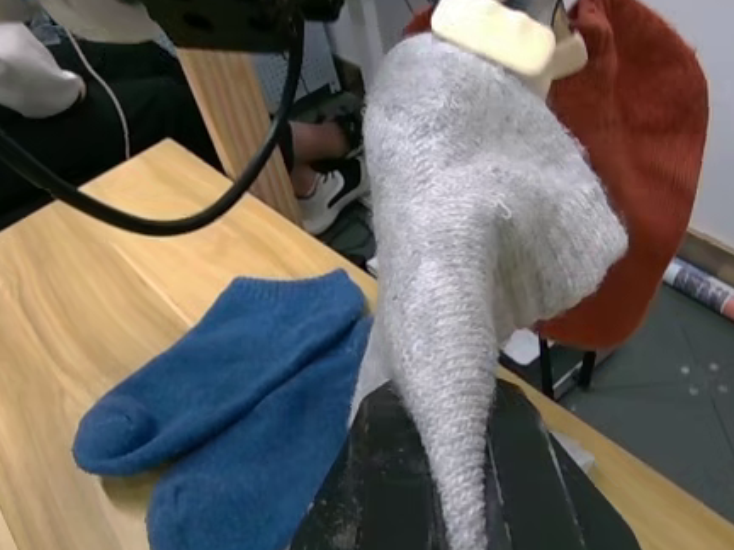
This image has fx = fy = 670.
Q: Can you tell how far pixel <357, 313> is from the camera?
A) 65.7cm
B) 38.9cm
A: B)
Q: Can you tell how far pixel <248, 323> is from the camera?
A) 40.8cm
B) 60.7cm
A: A)
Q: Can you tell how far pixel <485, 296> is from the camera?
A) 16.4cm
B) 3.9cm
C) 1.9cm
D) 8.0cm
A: D)
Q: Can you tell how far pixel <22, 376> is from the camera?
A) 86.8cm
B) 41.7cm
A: B)
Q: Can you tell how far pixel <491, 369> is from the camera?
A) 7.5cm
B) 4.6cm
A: A)
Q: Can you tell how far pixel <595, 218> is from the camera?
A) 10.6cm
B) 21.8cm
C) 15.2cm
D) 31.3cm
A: A)
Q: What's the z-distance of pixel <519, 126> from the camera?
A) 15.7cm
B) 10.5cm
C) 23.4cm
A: B)
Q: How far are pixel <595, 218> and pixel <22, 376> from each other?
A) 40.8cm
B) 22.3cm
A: A)
